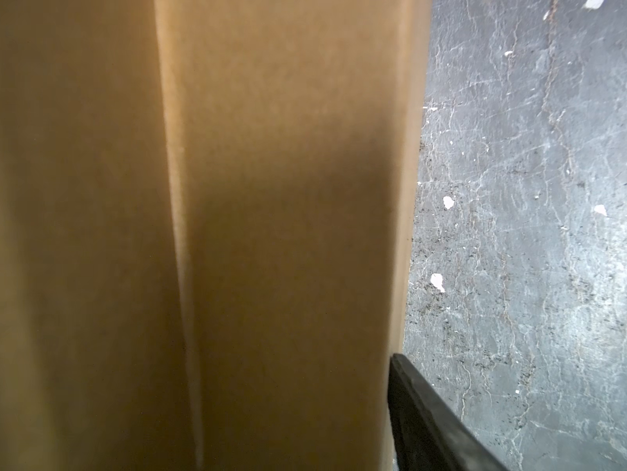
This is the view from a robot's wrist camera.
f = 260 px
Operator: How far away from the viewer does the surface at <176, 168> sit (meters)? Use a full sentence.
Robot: The estimated depth of the surface at <176, 168> from the camera is 0.060 m.
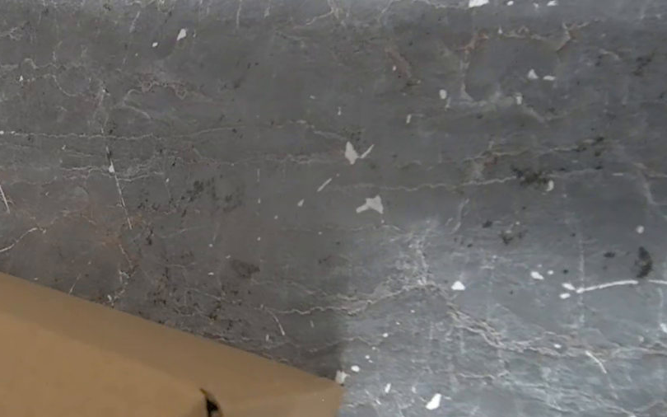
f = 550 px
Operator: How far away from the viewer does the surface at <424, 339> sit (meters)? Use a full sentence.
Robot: The estimated depth of the surface at <424, 339> from the camera is 0.255 m.
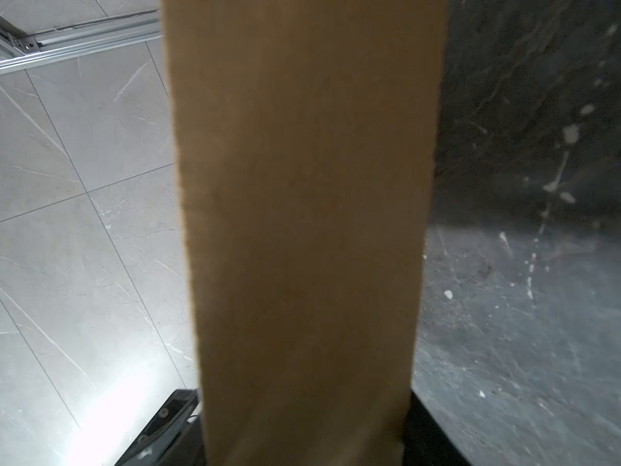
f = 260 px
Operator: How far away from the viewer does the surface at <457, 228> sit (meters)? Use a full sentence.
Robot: The estimated depth of the surface at <457, 228> from the camera is 0.142 m.
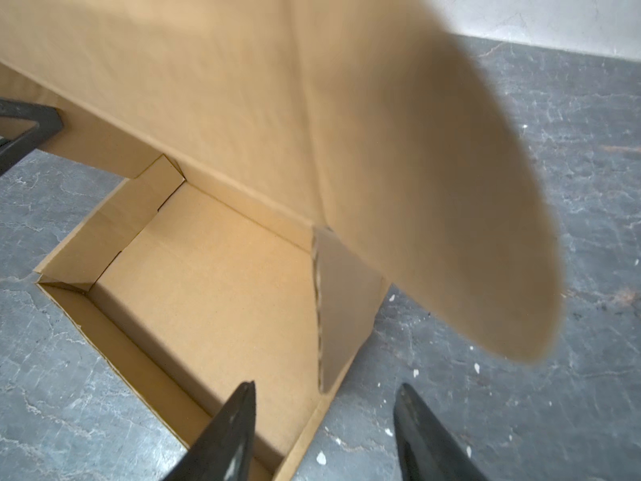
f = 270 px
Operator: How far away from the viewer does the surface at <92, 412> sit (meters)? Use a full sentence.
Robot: The estimated depth of the surface at <92, 412> from the camera is 0.243 m.
